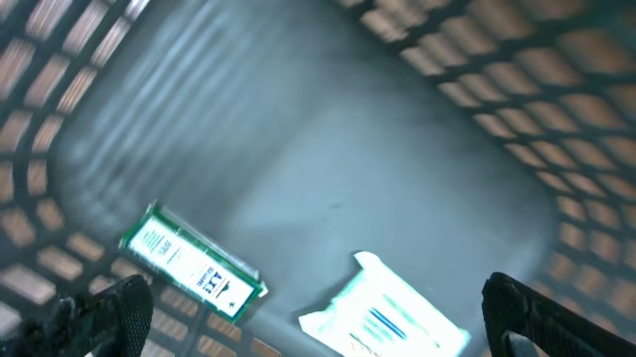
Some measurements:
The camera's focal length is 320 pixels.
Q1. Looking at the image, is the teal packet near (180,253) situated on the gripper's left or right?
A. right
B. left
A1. B.

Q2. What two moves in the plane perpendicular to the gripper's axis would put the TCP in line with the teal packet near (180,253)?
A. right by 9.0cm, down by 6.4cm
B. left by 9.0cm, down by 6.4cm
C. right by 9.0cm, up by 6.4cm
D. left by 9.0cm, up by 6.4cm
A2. B.

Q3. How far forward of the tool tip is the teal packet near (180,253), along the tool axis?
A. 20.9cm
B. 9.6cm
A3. B.

